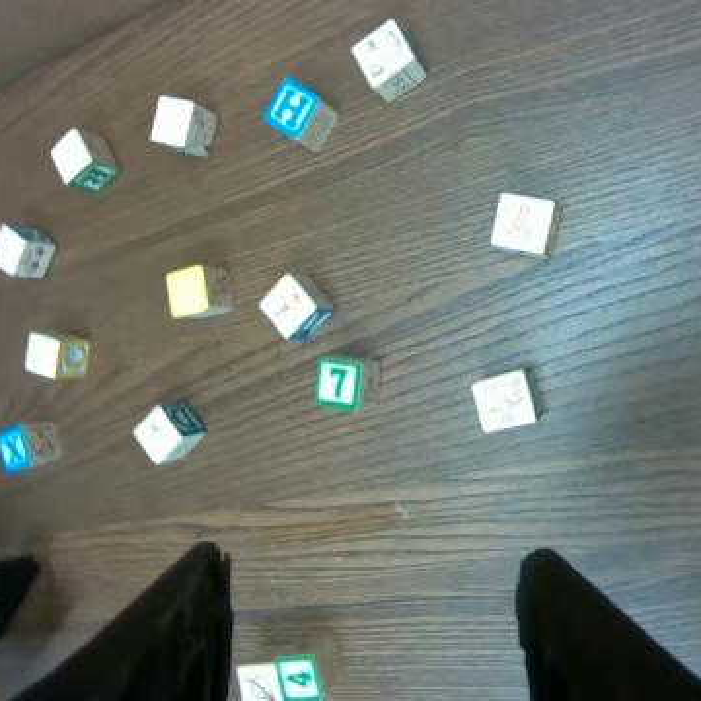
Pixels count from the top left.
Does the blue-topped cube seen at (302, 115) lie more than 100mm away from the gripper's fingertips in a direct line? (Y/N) Y.
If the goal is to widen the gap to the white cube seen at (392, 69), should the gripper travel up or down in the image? down
